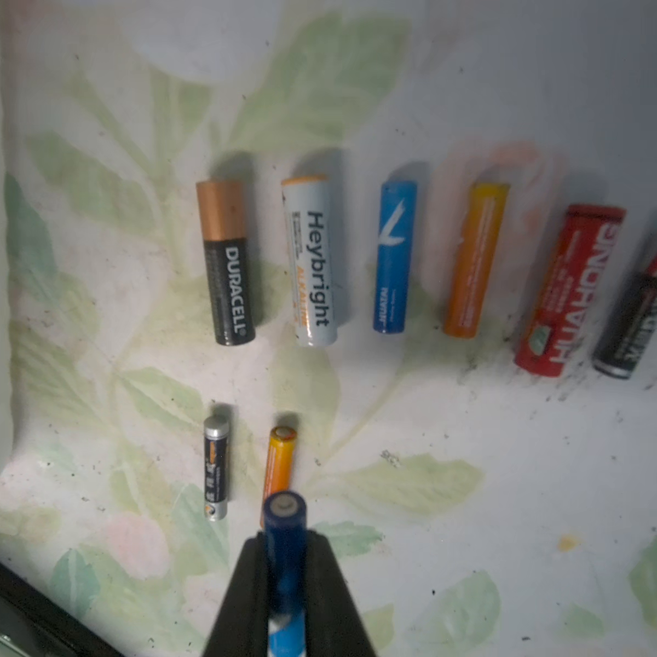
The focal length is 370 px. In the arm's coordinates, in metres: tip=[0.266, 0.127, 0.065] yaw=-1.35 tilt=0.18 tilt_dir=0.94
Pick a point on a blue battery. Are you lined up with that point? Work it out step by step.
Blue battery: at (283, 569)
Where the gripper would land: (290, 442)
Gap right in the picture: about 0.003 m
Gap up in the picture: about 0.005 m (as if seen from straight overhead; perspective puts the point's pixel below the landing spot)
Picture right, in the arm's axes = (cos(yaw), sin(yaw)) = (cos(-1.35), sin(-1.35)) = (0.219, -0.976)
Picture up, in the arm's axes = (-sin(yaw), cos(yaw)) = (0.976, 0.219)
Move = gap right * picture right + gap up * picture up = 0.003 * (0.219, -0.976) + 0.005 * (0.976, 0.219) = (0.006, -0.002) m
Goal = tip + move = (0.266, 0.127) + (0.006, -0.002) = (0.272, 0.125) m
Distance to move = sqrt(0.006^2 + (-0.002)^2) = 0.006 m
Lined up (within 0.02 m)? 0.006 < 0.02, so yes
